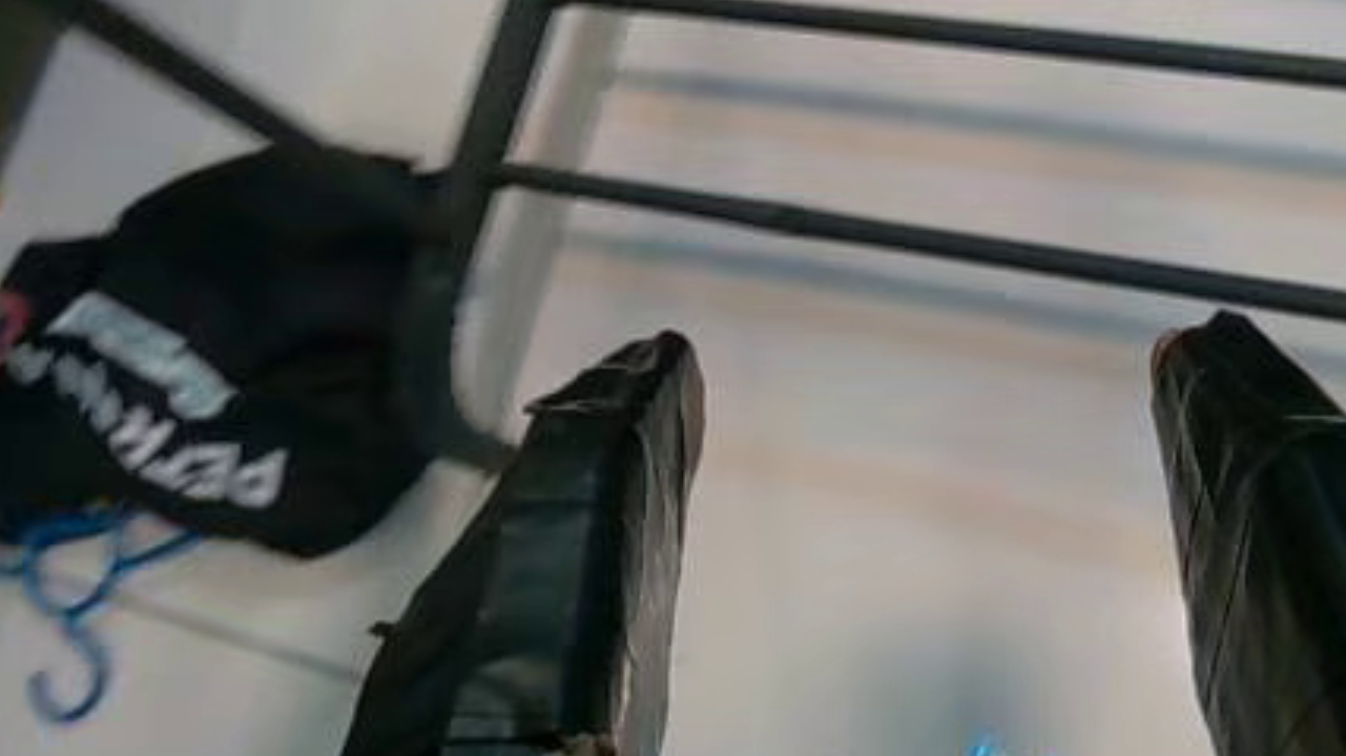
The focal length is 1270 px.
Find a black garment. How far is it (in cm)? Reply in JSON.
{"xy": [184, 370], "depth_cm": 77.8}
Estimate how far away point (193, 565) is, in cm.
79.9
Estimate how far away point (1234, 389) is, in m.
0.091
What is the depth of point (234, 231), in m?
0.790
